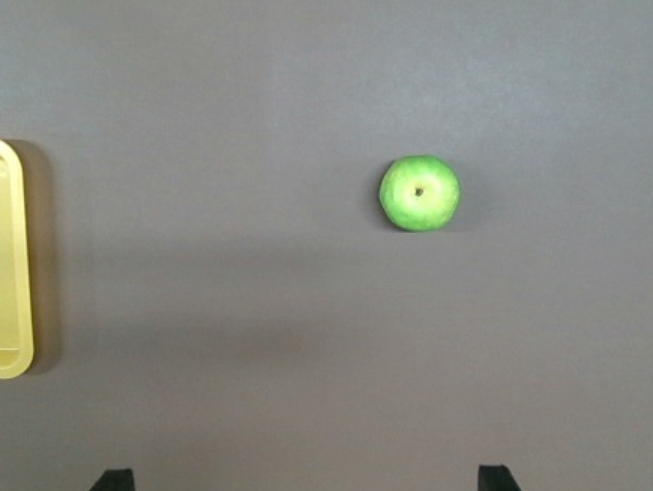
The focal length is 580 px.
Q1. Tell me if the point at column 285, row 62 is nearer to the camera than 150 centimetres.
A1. yes

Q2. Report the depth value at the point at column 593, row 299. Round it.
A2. 62 centimetres

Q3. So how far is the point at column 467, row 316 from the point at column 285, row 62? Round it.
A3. 33 centimetres

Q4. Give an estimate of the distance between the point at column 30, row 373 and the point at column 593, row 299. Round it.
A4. 64 centimetres

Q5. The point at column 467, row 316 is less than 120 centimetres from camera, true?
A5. yes

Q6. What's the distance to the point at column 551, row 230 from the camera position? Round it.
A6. 61 centimetres

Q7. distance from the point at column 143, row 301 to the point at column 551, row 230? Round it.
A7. 45 centimetres

